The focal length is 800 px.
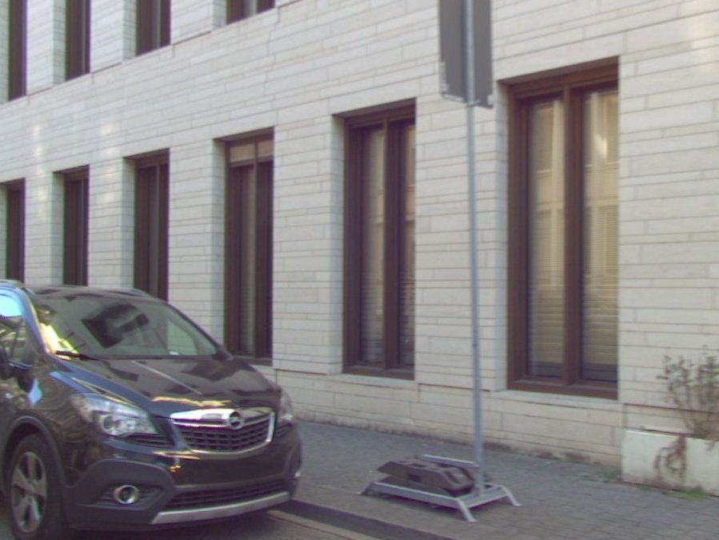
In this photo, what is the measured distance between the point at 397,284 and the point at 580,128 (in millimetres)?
2792

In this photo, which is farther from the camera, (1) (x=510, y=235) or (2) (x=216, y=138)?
(2) (x=216, y=138)

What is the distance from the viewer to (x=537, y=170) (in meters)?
8.07

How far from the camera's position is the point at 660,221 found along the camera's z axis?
21.7ft

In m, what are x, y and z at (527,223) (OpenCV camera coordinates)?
(1.72, -0.45, 8.02)

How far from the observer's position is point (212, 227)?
11247 millimetres

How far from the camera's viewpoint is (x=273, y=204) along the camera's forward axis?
10290 mm

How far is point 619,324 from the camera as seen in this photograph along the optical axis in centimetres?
729

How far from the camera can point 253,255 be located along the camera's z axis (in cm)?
1092

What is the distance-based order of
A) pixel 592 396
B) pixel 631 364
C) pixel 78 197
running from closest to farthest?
pixel 631 364 → pixel 592 396 → pixel 78 197

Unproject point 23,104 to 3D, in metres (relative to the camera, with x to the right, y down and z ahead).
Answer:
(-6.15, -2.98, 15.46)

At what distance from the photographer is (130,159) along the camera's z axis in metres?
12.9

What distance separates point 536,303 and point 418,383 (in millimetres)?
1527

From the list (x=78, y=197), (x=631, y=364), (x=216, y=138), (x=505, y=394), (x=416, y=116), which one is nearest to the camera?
(x=631, y=364)

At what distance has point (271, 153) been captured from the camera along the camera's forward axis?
420 inches

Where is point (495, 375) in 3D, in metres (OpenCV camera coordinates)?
(1.35, 1.01, 7.78)

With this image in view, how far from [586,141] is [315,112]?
352 cm

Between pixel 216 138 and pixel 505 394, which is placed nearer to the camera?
pixel 505 394

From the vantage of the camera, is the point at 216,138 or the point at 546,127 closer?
the point at 546,127

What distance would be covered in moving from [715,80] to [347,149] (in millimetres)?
4476

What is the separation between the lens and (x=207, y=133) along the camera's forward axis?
37.0 feet

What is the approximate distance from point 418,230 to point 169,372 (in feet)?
14.3

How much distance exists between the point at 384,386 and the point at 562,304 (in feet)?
7.34
